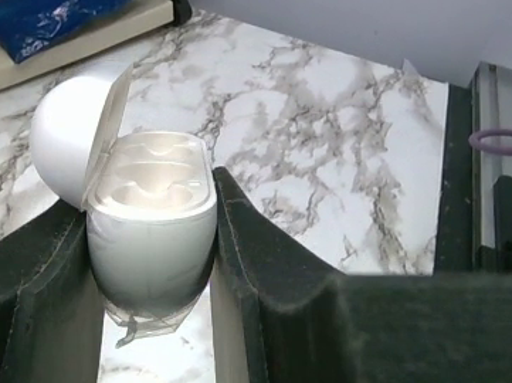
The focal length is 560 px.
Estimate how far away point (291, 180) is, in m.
0.460
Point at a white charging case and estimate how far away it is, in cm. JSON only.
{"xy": [145, 190], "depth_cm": 10.4}
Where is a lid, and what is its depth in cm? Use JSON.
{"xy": [75, 122], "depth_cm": 9.8}
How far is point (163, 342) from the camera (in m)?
0.333
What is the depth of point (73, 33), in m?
0.543
